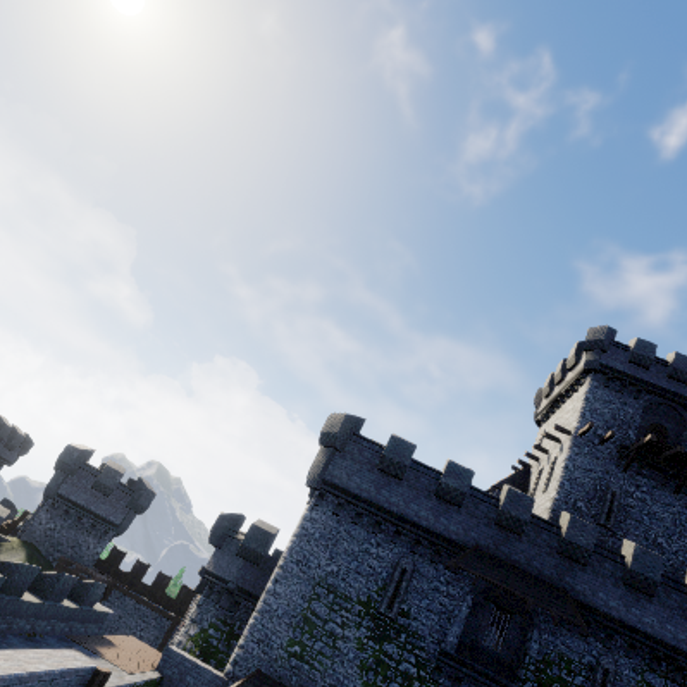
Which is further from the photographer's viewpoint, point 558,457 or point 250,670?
point 558,457

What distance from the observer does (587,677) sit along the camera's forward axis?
22836 mm

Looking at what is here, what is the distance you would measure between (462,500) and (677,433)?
1781cm

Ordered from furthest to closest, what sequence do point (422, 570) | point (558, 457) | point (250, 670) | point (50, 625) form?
point (558, 457), point (422, 570), point (250, 670), point (50, 625)

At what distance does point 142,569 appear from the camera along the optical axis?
128 ft

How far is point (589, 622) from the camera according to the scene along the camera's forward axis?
23658 millimetres

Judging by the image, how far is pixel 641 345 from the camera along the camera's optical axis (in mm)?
36178

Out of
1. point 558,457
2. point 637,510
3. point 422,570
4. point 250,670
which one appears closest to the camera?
point 250,670

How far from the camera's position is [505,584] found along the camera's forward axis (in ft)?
77.2

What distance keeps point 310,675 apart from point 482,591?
8493 millimetres

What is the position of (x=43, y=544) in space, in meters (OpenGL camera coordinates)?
(-19.99, -13.59, -35.94)

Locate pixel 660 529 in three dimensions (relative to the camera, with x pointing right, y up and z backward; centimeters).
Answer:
(1823, -1083, -3138)

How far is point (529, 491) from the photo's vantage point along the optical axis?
3835 cm

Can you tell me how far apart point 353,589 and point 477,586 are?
18.4 ft

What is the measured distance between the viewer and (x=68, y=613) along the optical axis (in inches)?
782

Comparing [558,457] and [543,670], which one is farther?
[558,457]

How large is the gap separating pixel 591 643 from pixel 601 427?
14.3 meters

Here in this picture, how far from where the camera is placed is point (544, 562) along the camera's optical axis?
2471 centimetres

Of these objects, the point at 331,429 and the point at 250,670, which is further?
the point at 331,429

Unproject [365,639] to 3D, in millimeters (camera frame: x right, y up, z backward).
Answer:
(981, -12942, -23303)

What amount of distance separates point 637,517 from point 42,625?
30.5 metres

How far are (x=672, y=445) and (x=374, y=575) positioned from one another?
70.9ft

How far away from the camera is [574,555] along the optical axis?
24.6m
